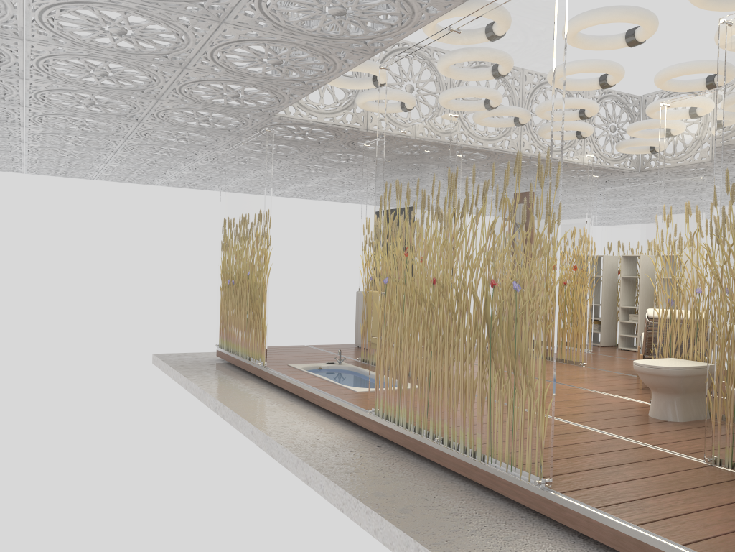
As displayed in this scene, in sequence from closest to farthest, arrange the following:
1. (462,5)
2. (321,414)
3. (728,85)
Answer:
(728,85)
(462,5)
(321,414)

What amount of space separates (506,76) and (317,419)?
312 centimetres

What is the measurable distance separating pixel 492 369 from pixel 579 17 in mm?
2995

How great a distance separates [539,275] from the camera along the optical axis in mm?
3209

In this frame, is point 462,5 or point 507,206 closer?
point 507,206

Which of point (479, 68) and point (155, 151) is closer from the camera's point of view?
point (479, 68)

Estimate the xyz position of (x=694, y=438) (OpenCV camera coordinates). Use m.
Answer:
(2.24, 1.11, 4.36)

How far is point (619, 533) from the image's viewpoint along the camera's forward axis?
2766mm

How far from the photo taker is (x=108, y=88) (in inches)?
248

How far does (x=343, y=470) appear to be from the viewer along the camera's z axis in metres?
3.92

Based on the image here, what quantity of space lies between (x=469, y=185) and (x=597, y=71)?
3.01 m

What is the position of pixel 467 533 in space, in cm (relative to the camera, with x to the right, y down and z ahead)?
(47, 122, 302)

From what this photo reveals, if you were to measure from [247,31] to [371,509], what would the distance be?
3.41 meters

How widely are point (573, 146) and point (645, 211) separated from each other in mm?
1658

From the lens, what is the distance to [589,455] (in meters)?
3.84

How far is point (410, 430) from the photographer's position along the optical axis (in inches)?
167

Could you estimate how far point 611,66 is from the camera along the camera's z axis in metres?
5.91

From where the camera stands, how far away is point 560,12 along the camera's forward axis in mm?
3230

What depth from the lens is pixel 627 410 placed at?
524 centimetres

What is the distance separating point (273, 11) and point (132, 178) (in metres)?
9.28

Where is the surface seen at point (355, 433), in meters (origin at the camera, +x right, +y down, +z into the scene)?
(-0.09, 1.20, 4.85)

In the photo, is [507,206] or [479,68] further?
[479,68]

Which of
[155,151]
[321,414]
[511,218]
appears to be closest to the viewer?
[511,218]
